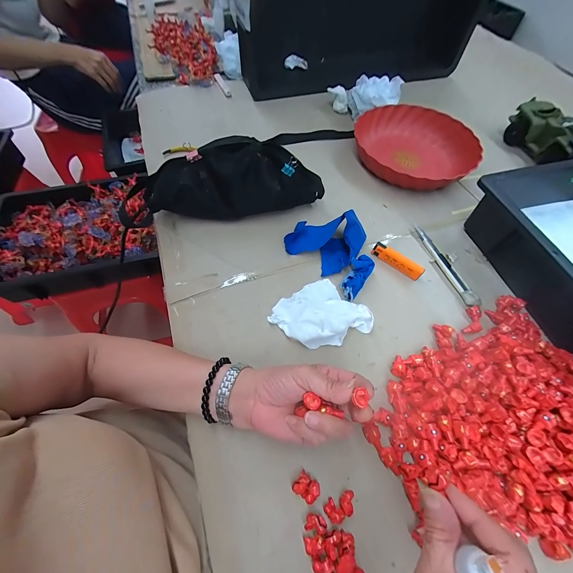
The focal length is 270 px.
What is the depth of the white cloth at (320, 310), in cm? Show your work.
Endpoints: (304, 286), (369, 333)
Physical size ≈ 10.8 cm
Size in the image = √((369 - 304)² + (333 - 286)²) = 80 px
Distance = focal length · physical size / size in the image = 270 · 10.8 / 80 = 36.5 cm
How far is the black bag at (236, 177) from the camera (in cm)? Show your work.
Endpoints: (119, 217), (353, 134)
Physical size ≈ 40.7 cm
Size in the image = √((353 - 119)² + (217 - 134)²) = 248 px
Distance = focal length · physical size / size in the image = 270 · 40.7 / 248 = 44.3 cm
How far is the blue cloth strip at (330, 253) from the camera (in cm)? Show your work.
Endpoints: (298, 222), (368, 277)
Physical size ≈ 13.5 cm
Size in the image = √((368 - 298)² + (277 - 222)²) = 89 px
Distance = focal length · physical size / size in the image = 270 · 13.5 / 89 = 41.0 cm
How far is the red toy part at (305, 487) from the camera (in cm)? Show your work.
Endpoints: (295, 479), (317, 497)
Physical size ≈ 3.0 cm
Size in the image = √((317 - 295)² + (497 - 479)²) = 28 px
Distance = focal length · physical size / size in the image = 270 · 3.0 / 28 = 28.9 cm
